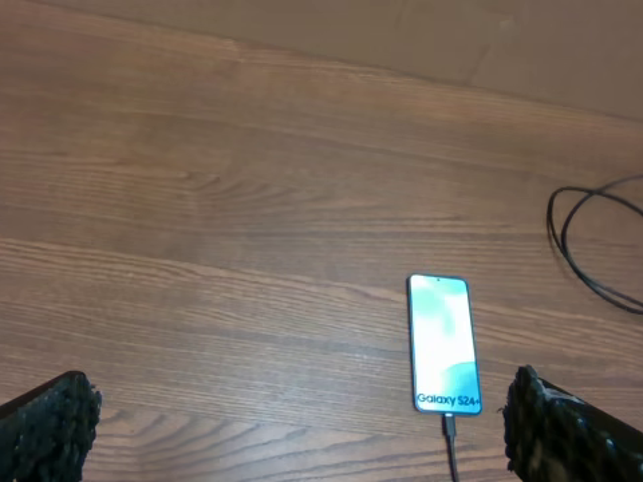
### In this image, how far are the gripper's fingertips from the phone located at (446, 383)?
16.9 inches

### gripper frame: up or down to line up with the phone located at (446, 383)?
down

